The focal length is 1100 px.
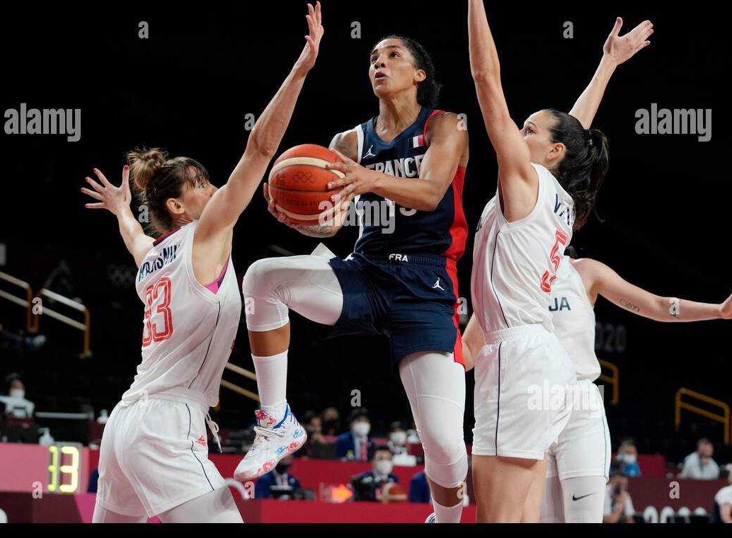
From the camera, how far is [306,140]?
795 inches

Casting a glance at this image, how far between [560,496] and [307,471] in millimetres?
6910

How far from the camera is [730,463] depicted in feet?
55.7

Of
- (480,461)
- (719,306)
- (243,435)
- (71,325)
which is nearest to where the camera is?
(480,461)

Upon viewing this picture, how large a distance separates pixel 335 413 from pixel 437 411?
380 inches

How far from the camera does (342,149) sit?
5.34 meters

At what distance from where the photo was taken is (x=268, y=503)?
9.39 metres

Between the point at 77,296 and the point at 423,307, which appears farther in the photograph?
the point at 77,296

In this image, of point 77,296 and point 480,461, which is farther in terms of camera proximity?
point 77,296

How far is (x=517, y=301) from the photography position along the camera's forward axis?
471 cm

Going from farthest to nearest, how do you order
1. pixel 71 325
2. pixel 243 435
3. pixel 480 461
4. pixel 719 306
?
1. pixel 71 325
2. pixel 243 435
3. pixel 719 306
4. pixel 480 461

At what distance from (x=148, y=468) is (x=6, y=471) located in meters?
6.70

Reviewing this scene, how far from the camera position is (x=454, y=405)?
4.88 meters

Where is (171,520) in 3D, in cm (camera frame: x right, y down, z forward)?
(-76, 98, 429)

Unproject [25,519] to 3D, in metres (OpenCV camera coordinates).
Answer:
(-3.00, 2.20, 9.70)

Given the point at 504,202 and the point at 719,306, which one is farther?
the point at 719,306

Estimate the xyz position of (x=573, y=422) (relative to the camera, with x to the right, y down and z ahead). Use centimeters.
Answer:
(98, 73, 524)

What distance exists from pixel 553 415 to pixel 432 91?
5.67 feet

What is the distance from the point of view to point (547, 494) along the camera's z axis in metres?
5.39

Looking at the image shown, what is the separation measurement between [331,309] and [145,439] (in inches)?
39.3

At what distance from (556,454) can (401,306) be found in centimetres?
114

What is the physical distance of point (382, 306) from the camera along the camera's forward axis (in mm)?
4911

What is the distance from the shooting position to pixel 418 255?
5033 millimetres
